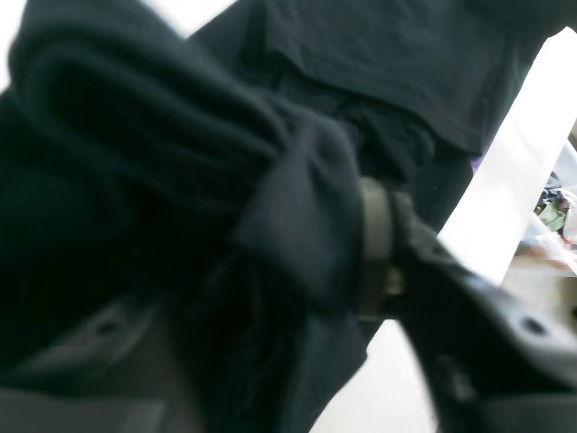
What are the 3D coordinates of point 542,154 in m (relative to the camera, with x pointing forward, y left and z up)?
(0.300, -0.254, 0.063)

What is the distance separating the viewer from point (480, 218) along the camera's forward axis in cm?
26.6

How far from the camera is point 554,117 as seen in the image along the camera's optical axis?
0.310 meters

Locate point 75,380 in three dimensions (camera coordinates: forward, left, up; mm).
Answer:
(55, 33, -26)

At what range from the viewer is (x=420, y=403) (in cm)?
22.0

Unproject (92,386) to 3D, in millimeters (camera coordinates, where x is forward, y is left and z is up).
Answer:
(54, 30, -27)

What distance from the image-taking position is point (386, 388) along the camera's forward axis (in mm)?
213

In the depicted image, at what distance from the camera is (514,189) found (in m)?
0.283

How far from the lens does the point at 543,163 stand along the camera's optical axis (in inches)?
11.82

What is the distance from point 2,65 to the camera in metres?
0.154

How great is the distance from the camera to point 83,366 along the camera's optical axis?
0.057m

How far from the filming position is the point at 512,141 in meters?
0.285
